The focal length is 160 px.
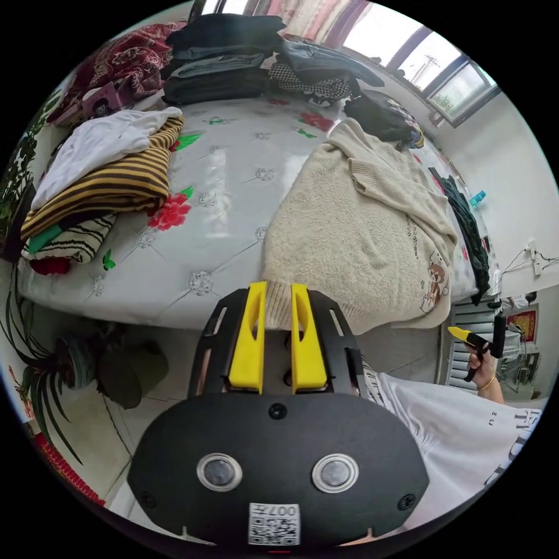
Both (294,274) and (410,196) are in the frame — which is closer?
(294,274)

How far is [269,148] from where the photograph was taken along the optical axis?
0.308 meters

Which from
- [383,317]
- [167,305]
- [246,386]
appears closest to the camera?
[246,386]

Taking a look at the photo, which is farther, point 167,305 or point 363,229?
point 363,229

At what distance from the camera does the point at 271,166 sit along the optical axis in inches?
11.64

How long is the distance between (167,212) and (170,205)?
1.6 cm

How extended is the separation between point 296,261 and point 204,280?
144mm

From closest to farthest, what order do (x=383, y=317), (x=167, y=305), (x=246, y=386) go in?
(x=246, y=386)
(x=167, y=305)
(x=383, y=317)

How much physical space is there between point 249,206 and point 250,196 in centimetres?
2.3

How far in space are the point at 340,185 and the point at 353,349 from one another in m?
0.369

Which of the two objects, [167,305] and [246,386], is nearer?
[246,386]

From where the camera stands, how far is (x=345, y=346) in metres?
0.076

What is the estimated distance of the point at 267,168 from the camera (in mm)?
292

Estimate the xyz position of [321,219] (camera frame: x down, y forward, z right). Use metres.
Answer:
(-0.122, 0.291, 0.078)

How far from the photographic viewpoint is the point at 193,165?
0.261m

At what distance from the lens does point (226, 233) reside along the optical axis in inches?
9.75

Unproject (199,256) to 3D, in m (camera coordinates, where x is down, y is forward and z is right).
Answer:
(-0.043, 0.232, -0.125)

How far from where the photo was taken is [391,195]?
13.05 inches

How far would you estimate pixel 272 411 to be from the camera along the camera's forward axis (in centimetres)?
4.8

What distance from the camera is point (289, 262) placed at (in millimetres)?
254

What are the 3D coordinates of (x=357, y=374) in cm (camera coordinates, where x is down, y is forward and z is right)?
(4.0, 6.3, 3.5)

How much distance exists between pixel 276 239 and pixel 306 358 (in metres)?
0.218

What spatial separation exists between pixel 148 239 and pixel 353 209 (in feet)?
1.309
